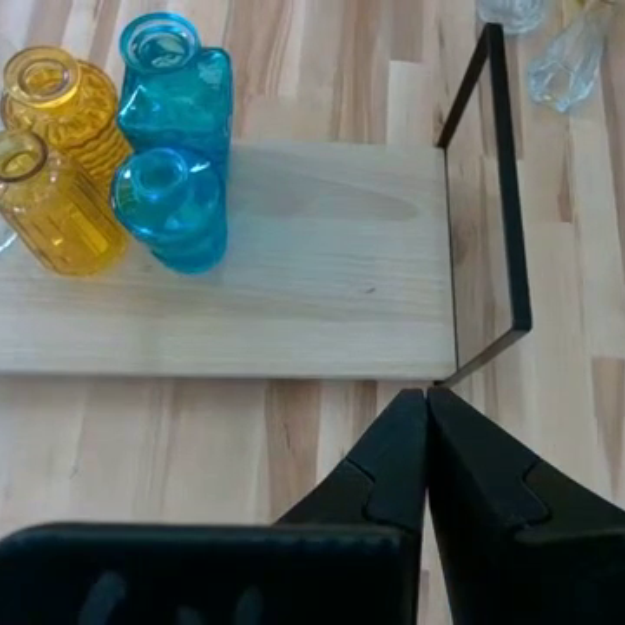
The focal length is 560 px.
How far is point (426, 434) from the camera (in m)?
0.083
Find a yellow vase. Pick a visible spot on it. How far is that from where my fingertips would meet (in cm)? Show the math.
Where the fingertips would meet: pixel (430, 415), depth ~ 11.0 cm
Yellow vase: pixel (46, 193), depth ~ 32.9 cm
Ahead = object depth - fingertip depth = 32.9 - 11.0 = 21.9 cm
Right of the fingertips ~ -20.6 cm
Down from the fingertips ~ -9.2 cm
Total distance = sqrt(ahead**2 + right**2 + down**2) = sqrt(21.9**2 + (-20.6)**2 + (-9.2)**2) = 31.4 cm
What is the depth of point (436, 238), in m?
0.451
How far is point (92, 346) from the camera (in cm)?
39.6
